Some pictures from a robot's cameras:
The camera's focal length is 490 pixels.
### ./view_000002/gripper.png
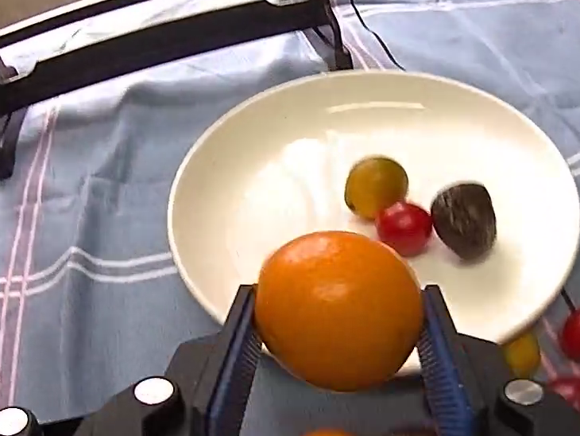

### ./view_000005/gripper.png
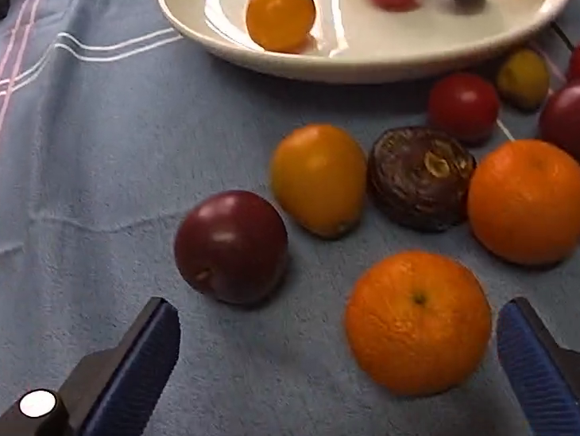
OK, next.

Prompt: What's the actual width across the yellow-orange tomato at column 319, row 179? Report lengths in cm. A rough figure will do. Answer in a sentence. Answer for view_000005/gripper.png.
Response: I'd estimate 3 cm.

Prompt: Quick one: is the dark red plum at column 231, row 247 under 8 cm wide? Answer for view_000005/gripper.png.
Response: yes

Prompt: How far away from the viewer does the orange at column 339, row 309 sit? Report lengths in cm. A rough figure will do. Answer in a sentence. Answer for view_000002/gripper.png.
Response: Its depth is about 10 cm.

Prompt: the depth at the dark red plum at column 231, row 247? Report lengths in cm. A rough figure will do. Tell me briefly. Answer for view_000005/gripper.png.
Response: Roughly 15 cm.

